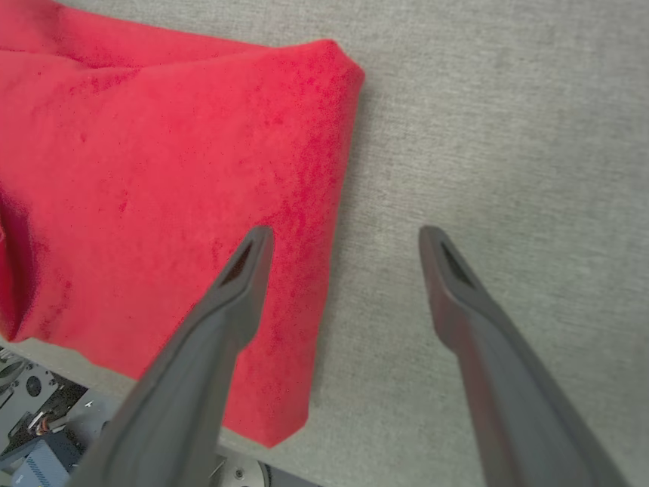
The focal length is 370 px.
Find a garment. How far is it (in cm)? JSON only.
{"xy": [145, 173], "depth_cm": 15.4}
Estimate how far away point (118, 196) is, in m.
0.156
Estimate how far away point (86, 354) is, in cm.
17.6
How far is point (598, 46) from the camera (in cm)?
14.1
